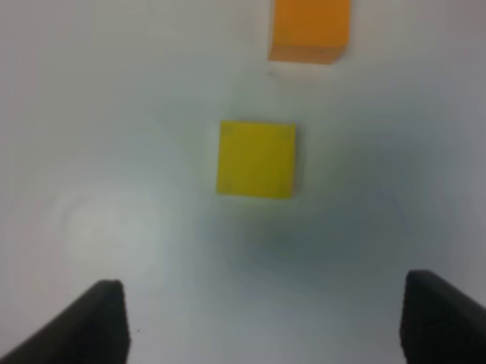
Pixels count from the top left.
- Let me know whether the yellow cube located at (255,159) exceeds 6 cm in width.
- Nope
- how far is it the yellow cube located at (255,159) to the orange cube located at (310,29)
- ~7.6 cm
